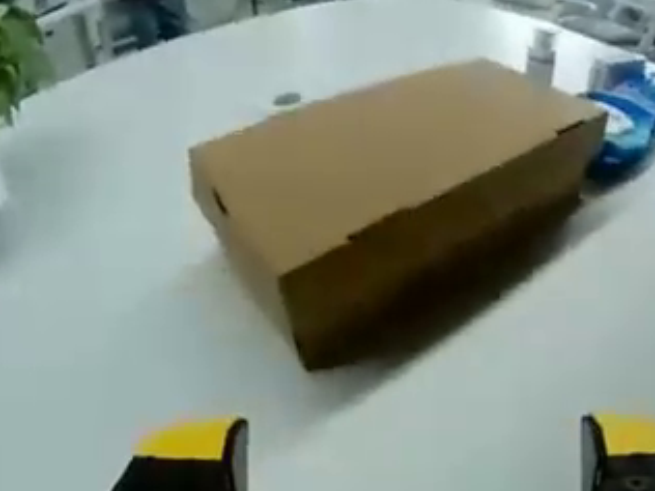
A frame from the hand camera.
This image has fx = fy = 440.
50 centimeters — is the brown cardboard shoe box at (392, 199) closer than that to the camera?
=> Yep
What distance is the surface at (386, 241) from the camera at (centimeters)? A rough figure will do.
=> Approximately 23 centimeters
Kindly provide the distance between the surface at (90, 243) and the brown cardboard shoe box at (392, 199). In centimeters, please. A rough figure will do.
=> Approximately 32 centimeters
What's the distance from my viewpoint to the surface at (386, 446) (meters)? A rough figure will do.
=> Approximately 0.22 meters
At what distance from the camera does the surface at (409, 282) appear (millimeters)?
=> Approximately 269 millimeters
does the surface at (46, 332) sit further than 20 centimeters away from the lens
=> Yep
